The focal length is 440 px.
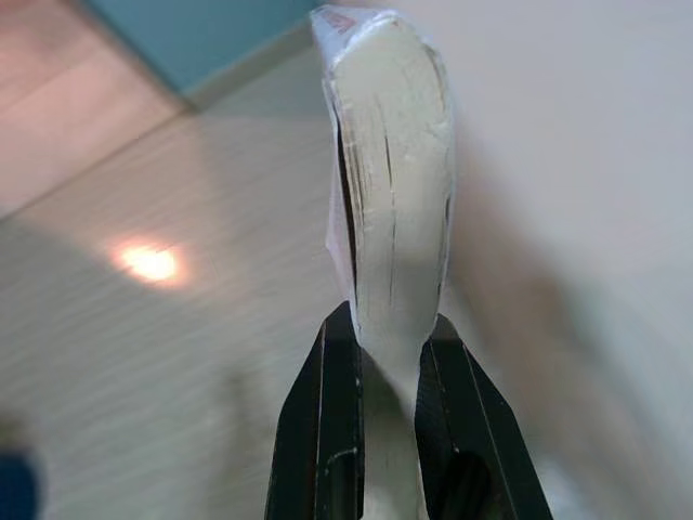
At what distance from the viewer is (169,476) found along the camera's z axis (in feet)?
2.784

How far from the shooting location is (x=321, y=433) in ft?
0.208

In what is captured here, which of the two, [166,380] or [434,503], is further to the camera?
[166,380]

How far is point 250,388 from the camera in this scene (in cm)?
85.3

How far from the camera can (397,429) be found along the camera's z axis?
0.265ft

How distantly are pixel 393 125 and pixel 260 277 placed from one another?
90.0 cm

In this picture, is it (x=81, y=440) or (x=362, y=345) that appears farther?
(x=81, y=440)

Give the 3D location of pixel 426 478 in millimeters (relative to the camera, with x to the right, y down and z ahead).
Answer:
(14, 38, 74)

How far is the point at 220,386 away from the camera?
34.49 inches

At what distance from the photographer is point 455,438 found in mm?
64

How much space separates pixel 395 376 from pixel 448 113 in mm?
44

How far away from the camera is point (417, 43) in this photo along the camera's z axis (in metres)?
0.062

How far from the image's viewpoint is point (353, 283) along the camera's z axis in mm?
73

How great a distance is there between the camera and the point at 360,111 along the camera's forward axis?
0.062 m

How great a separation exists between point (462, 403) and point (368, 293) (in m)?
0.022

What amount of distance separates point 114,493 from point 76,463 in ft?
0.385

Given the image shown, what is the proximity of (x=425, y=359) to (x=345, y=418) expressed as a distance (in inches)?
0.71

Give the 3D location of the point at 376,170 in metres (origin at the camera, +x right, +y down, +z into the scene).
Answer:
(0.004, -0.012, 0.063)

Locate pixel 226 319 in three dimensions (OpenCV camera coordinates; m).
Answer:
(-0.250, 0.133, 0.929)

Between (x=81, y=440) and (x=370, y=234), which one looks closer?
(x=370, y=234)

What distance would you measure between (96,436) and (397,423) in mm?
1051
